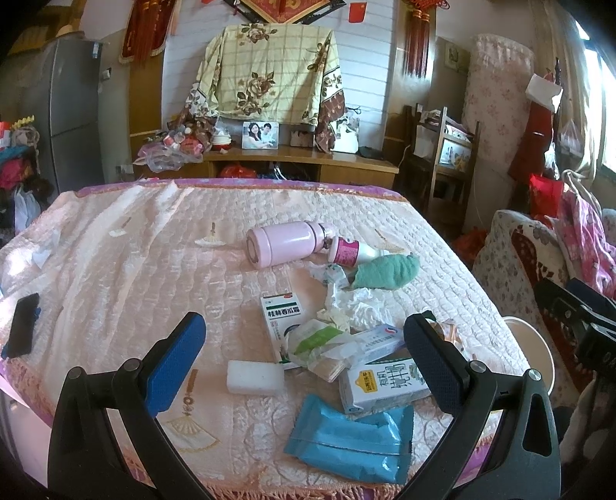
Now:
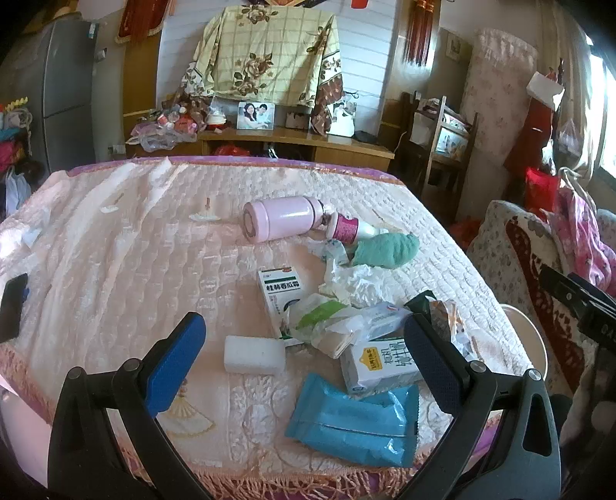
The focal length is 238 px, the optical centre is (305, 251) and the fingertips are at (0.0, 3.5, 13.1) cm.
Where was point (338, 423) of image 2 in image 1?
[334, 442]
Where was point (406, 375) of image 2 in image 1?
[401, 396]
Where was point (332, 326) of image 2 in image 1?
[327, 352]
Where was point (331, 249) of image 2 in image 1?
[332, 273]
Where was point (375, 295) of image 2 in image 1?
[374, 318]
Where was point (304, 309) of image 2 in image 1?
[302, 335]
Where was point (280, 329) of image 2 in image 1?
[280, 353]
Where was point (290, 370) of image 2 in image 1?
[290, 391]
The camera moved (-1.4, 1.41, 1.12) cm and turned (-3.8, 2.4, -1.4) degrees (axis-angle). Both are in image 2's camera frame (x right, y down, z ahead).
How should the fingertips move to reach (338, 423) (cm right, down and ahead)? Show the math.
Same point in image 1: (334, 442)
Lens distortion: too large to triangulate
Estimated depth ≈ 16.7 cm
Right of the camera ≈ 3.0 cm
Down from the camera ≈ 15.1 cm
Offset = (right, down, depth) − fingertips = (3.0, 15.1, 16.7) − (0.0, 3.5, 13.1) = (3.0, 11.6, 3.6) cm
Is that point where the fingertips would close? no
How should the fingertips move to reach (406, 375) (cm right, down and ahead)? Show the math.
Same point in image 1: (401, 396)
Lens distortion: too large to triangulate
Estimated depth ≈ 20.2 cm
Right of the camera ≈ 10.3 cm
Down from the camera ≈ 12.6 cm
Offset = (right, down, depth) − fingertips = (10.3, 12.6, 20.2) − (0.0, 3.5, 13.1) = (10.3, 9.1, 7.1) cm
Is that point where the fingertips would close? no
